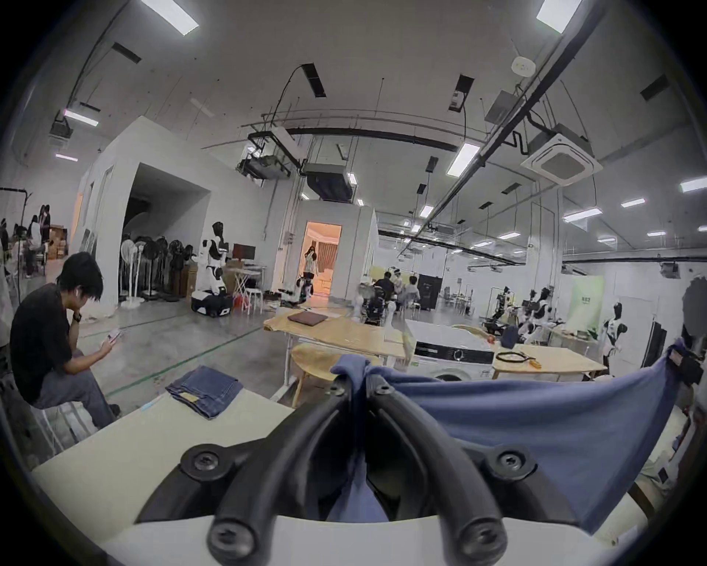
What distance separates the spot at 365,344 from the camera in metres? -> 1.4 m.
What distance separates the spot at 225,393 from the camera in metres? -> 0.7 m.
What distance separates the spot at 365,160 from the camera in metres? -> 6.9 m.
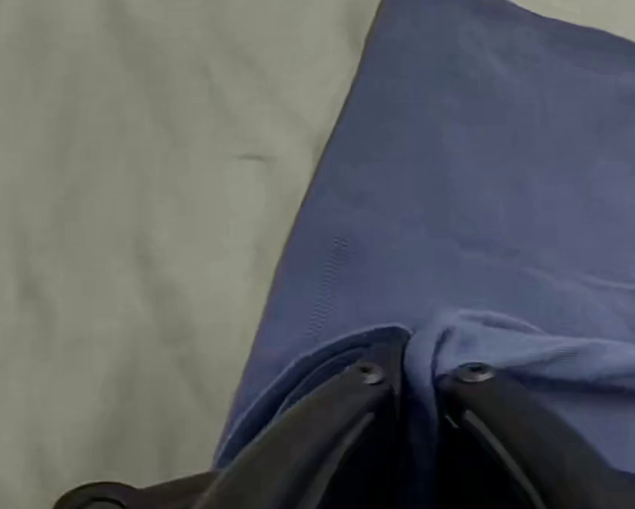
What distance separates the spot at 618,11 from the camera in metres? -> 0.2 m.
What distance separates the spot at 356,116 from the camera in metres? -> 0.2 m.
